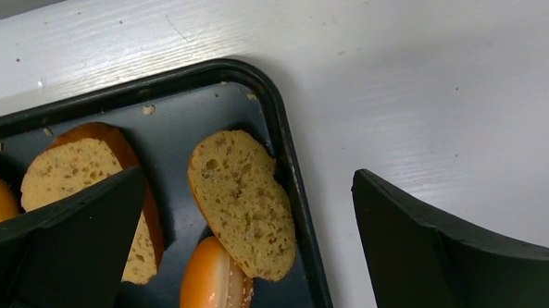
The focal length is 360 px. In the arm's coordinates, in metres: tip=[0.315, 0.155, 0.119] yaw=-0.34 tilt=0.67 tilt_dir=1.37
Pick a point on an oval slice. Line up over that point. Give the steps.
Oval slice: at (242, 204)
Spot straight below the gripper: (269, 127)
Error right in the picture ≈ -0.014 m
Error up in the picture ≈ -0.044 m
Picture right, in the arm's axes = (cos(yaw), sin(yaw)) = (cos(-0.34), sin(-0.34)) = (0.943, -0.333)
Picture up, in the arm's axes = (-sin(yaw), cos(yaw)) = (0.333, 0.943)
Move = error right × picture right + error up × picture up = -0.014 × (0.943, -0.333) + (-0.044) × (0.333, 0.943) = (-0.028, -0.037) m
Goal = tip + move = (0.315, 0.155) + (-0.028, -0.037) = (0.287, 0.118) m
Distance to move = √((-0.028)² + (-0.037)²) = 0.046 m
Lined up to begin with (within 0.02 m)? 0.046 ≥ 0.02, so no
